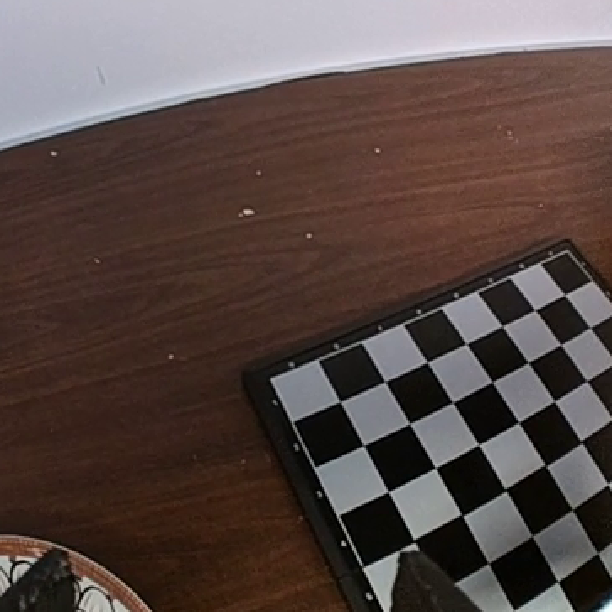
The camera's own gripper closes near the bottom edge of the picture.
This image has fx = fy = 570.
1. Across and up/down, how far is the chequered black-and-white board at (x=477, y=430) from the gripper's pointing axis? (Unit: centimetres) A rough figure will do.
Go 15 cm to the right and 12 cm down.
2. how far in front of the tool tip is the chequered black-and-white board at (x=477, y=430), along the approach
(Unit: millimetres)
About 188 mm.
